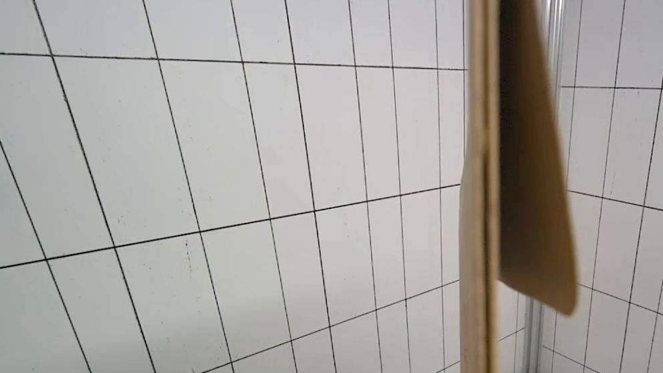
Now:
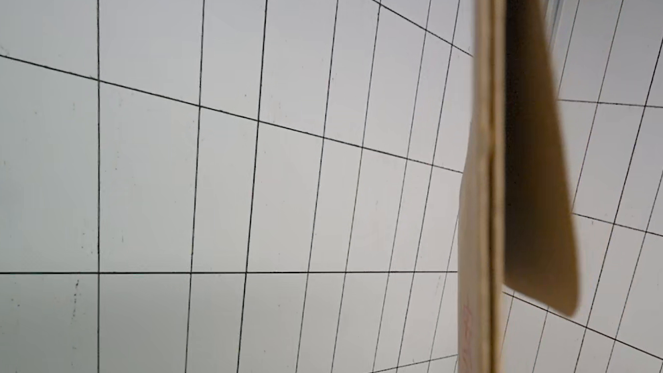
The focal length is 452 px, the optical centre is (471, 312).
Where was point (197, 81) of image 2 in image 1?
[236, 38]
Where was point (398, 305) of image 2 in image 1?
[455, 217]
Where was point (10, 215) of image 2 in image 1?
[125, 195]
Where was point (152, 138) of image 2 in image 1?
[212, 103]
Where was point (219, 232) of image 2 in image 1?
[284, 178]
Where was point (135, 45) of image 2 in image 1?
[178, 17]
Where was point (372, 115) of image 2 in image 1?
[396, 31]
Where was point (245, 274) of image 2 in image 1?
[314, 212]
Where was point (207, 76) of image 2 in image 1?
[243, 31]
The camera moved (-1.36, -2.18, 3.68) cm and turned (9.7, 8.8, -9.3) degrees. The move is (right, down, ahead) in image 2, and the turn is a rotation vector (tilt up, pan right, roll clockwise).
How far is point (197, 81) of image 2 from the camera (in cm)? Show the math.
Match in image 1: (236, 38)
Lens distortion: small, but non-square pixels can throw off triangulation
Depth by eye ≈ 42.9 cm
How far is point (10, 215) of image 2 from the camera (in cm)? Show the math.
Match in image 1: (125, 195)
Lens distortion: small, but non-square pixels can throw off triangulation
Depth by eye ≈ 36.3 cm
